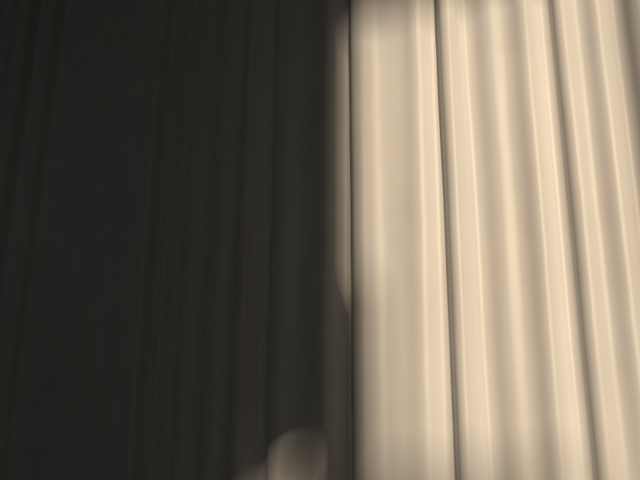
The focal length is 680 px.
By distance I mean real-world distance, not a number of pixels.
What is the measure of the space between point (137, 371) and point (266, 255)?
3.69 ft

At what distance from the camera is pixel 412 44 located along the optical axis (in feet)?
14.1

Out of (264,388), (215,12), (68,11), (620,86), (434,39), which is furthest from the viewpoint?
(68,11)

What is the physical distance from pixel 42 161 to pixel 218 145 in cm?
166

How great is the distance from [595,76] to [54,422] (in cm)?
402

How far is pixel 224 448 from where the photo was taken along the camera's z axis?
3953 mm

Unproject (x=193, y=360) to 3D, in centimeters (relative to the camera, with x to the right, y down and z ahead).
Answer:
(-80, 76, 427)

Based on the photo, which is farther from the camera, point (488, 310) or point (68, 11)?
point (68, 11)

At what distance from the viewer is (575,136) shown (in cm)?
363

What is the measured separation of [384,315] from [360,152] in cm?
102

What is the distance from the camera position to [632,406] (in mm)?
3068

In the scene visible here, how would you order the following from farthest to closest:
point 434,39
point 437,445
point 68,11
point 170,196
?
point 68,11 > point 170,196 > point 434,39 > point 437,445

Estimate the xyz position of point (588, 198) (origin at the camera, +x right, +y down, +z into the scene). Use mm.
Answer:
(1391, -216, 3505)

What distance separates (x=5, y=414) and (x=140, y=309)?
1.31 m

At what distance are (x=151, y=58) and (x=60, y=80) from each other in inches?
35.7

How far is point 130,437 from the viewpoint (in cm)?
420

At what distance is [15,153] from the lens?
5.66m

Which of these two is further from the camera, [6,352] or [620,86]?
[6,352]

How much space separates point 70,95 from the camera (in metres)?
5.59

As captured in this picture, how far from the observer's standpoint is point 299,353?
3946mm

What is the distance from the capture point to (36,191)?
5.36 m

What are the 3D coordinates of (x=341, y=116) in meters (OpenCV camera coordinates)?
(0.14, -0.77, 4.43)

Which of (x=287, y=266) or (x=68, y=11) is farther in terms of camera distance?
(x=68, y=11)
